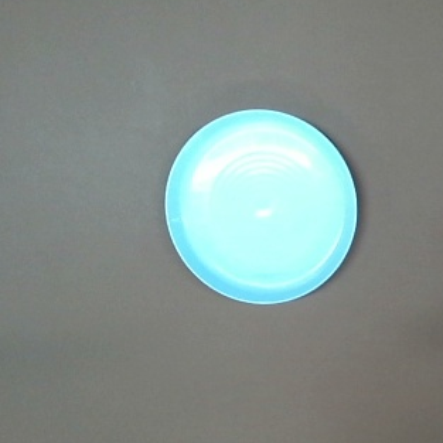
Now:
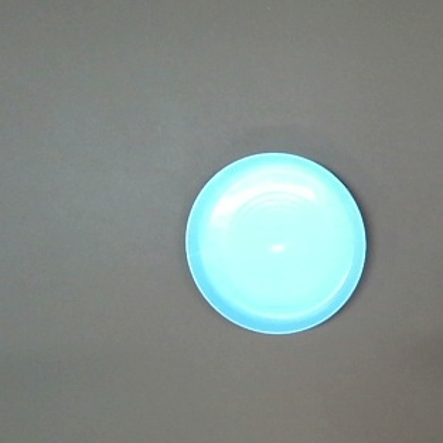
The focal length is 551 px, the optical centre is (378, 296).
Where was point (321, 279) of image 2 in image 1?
[311, 245]
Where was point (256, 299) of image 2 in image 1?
[242, 267]
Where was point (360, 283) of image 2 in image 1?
[351, 250]
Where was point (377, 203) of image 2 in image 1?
[368, 163]
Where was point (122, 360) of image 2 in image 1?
[104, 332]
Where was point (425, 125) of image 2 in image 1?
[419, 78]
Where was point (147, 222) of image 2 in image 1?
[125, 187]
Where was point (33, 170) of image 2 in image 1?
[0, 131]
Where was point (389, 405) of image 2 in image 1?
[384, 377]
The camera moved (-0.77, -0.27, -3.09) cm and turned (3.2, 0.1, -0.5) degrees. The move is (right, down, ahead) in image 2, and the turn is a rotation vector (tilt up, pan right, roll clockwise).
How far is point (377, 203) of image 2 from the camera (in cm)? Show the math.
Match in image 1: (368, 163)
Lens distortion: small
With the camera's turn undone = (368, 163) rotated by (-3.2, -0.1, 0.5) degrees = (368, 195)
Shift in x = 368 - 377 = -9 px, too small to triangulate
Depth: about 57.5 cm
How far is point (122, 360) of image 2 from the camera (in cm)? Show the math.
Match in image 1: (104, 332)
Lens distortion: small
With the camera's turn undone = (104, 332) rotated by (-3.2, -0.1, 0.5) degrees = (101, 361)
Shift in x = 101 - 122 = -21 px
Pixels from centre = 101 - 378 = -277 px
Depth = (focal length * move right - pixels from centre * move ahead) / shift = (551 * (-0.77) - (-277) * (-3.09)) / (-21) = (-424.27 - 855.93) / (-21) = -1280.2 / (-21) = 61.0 cm
